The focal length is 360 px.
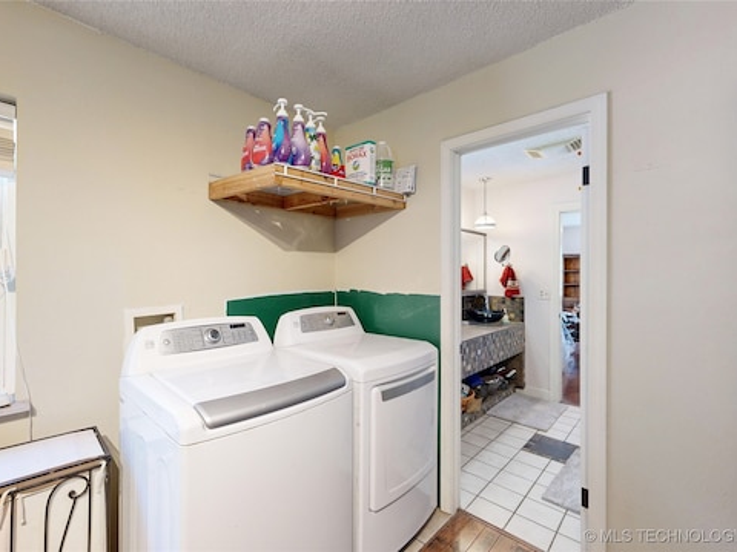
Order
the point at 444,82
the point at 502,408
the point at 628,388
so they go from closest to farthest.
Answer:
the point at 628,388 < the point at 444,82 < the point at 502,408

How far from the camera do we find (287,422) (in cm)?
112

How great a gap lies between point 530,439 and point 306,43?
10.3 feet

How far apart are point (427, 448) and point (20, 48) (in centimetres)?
238

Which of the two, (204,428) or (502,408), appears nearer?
(204,428)

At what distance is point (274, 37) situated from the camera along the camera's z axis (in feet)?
4.84

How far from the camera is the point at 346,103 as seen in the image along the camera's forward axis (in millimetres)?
2090

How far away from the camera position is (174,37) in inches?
56.1

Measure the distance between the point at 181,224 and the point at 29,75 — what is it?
2.45 ft

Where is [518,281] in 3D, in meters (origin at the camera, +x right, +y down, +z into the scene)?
(1.60, 0.06, 4.18)

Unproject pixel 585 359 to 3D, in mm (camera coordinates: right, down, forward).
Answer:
(872, 345, 1595)

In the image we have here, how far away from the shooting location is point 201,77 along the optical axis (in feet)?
5.60

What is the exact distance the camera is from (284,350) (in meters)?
1.74

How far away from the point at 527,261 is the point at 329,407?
11.2ft

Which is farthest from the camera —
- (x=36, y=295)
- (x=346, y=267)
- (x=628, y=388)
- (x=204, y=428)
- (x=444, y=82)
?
(x=346, y=267)

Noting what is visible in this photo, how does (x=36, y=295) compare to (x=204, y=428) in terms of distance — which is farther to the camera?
(x=36, y=295)

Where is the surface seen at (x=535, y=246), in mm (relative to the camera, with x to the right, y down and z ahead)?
(1722, -316, 4061)

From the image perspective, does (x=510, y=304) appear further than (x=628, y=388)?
Yes

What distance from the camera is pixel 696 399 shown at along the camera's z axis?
1379 millimetres

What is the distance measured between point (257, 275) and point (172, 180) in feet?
2.14

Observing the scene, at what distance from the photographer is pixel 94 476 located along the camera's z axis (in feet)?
3.47

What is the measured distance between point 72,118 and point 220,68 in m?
0.70

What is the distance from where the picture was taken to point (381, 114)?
2223mm
